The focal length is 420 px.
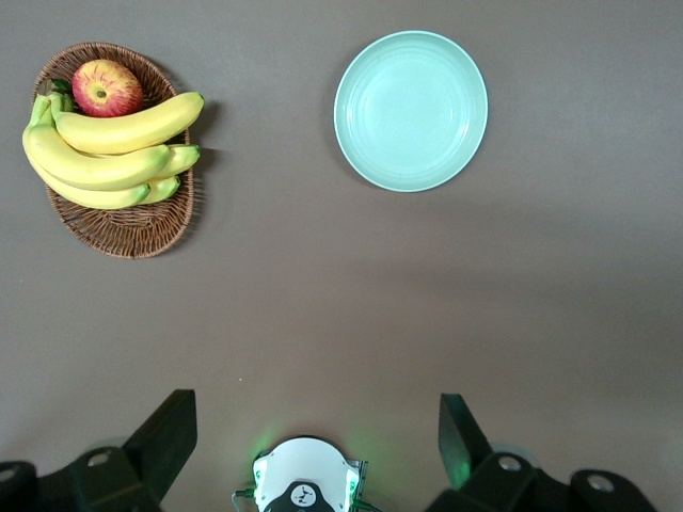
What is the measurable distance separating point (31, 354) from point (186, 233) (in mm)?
353

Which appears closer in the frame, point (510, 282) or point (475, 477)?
point (475, 477)

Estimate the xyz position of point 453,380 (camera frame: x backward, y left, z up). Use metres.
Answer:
(-0.681, -0.178, -0.198)

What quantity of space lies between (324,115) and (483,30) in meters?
0.229

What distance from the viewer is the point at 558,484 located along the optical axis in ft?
0.345

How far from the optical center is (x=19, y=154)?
581 mm

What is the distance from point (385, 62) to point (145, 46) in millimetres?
313

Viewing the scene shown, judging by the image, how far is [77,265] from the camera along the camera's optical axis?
631 millimetres

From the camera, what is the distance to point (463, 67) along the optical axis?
522mm

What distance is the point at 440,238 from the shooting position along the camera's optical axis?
0.608m

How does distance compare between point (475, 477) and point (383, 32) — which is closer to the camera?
point (475, 477)

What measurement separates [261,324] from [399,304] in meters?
0.219

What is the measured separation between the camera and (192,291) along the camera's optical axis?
0.641 meters

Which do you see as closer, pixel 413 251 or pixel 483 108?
pixel 483 108

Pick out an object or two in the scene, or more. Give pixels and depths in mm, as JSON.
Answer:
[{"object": "wicker basket", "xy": [128, 224], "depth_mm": 599}, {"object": "pale mint plate", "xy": [411, 110], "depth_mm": 550}]

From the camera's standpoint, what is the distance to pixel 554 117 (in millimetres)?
554

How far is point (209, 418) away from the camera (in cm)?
71.4

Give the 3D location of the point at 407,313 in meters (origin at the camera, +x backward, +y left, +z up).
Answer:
(-0.645, -0.097, -0.082)
